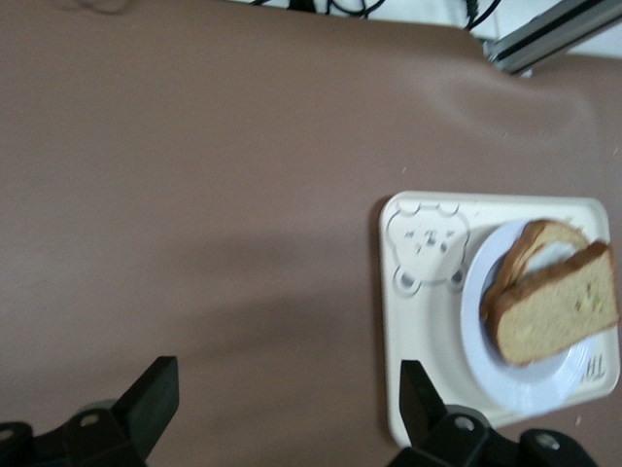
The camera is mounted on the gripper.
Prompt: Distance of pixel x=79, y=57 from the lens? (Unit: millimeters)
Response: 304 millimeters

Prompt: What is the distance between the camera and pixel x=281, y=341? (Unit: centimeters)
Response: 35.0 centimeters

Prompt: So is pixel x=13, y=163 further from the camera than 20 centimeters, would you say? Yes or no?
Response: Yes

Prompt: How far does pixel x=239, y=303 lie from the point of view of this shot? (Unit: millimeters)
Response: 338 millimeters

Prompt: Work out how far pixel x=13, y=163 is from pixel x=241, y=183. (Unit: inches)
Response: 6.8 inches

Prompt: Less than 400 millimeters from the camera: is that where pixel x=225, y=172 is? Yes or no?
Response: Yes

